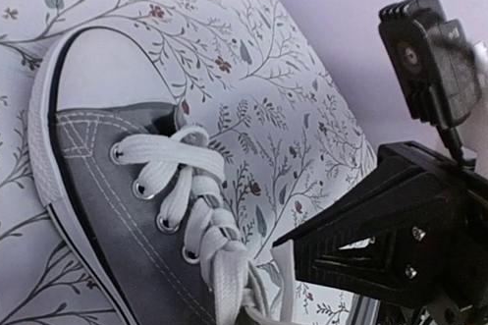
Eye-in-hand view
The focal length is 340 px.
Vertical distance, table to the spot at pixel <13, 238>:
0.000 m
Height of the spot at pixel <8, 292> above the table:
0.000 m
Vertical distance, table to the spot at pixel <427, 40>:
0.154 m
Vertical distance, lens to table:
0.151 m
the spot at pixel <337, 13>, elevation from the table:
0.059 m
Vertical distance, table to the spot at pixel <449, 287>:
0.122 m
